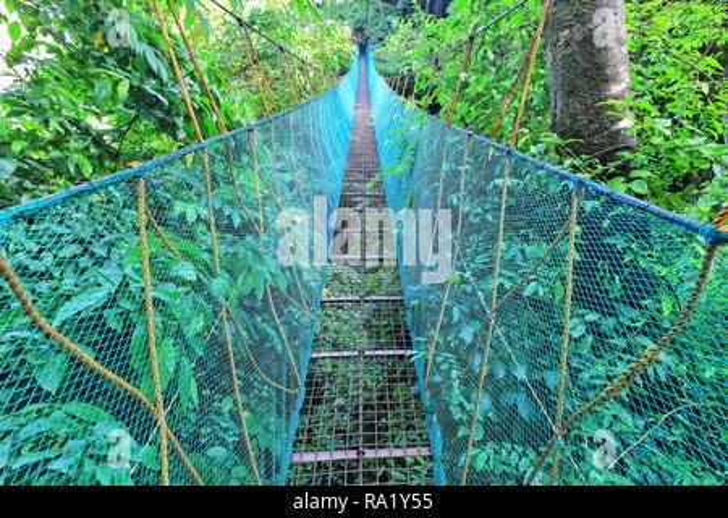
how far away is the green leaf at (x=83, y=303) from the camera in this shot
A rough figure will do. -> 1.3 metres
